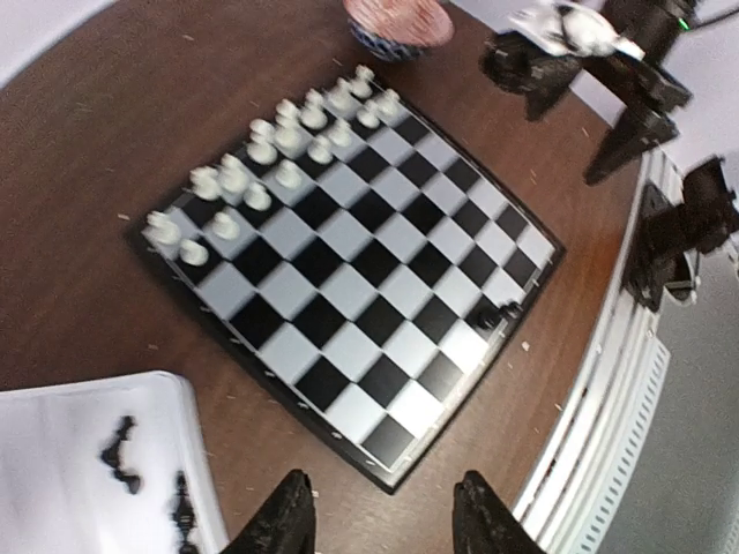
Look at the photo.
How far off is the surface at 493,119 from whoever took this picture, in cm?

Close to 40.0 centimeters.

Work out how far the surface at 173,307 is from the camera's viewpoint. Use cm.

26.6 centimeters, roughly.

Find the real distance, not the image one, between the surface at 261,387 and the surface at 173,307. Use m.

Straight line: 0.090 meters.

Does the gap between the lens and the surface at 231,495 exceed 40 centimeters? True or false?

false

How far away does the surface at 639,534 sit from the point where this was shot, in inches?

Depth: 12.1 inches.

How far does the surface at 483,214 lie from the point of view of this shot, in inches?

It's about 13.3 inches away.

